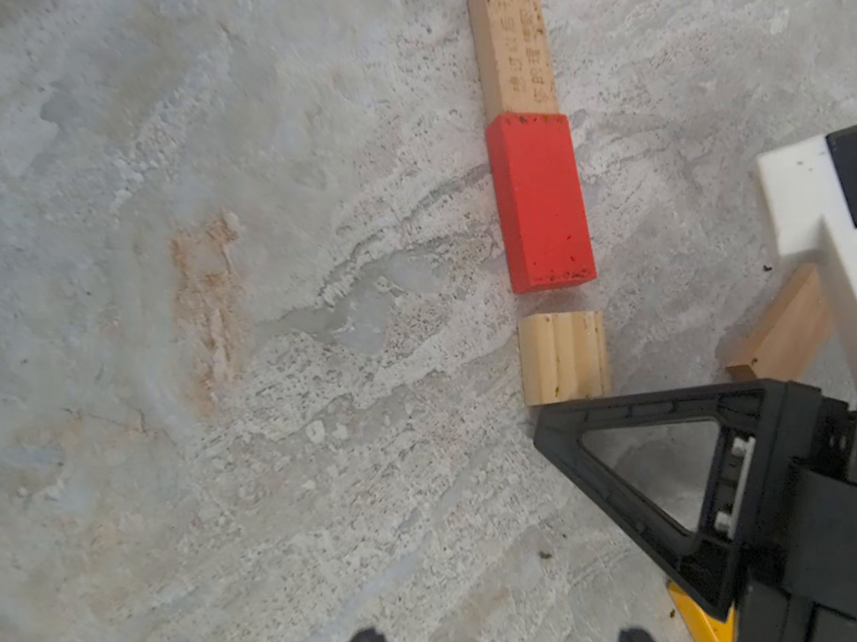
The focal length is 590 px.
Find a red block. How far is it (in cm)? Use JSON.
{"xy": [537, 187], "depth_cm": 21.1}
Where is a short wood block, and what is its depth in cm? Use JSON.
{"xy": [785, 341], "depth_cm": 25.5}
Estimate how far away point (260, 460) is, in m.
0.175
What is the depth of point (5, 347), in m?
0.154
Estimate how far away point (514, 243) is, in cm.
21.1
